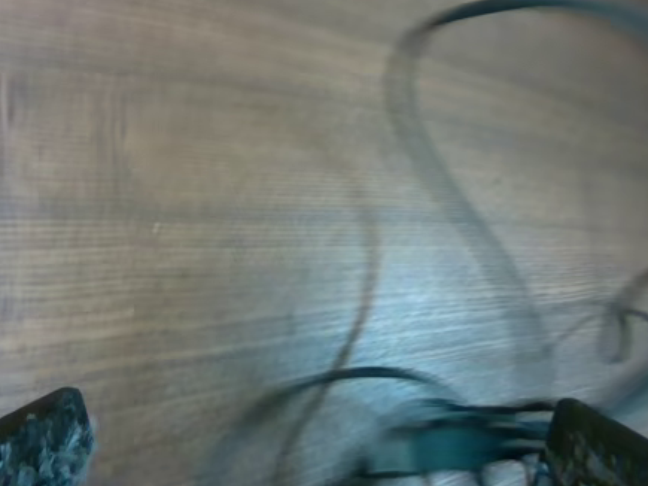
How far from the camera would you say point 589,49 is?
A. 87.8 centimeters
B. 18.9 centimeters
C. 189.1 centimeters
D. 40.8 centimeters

D

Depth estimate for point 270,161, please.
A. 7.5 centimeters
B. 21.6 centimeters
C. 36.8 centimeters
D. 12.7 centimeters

B

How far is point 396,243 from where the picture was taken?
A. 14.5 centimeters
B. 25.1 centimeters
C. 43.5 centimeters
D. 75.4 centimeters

B

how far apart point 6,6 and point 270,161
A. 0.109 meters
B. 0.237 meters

A

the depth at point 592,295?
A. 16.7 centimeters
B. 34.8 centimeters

B

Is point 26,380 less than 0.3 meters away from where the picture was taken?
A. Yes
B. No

A

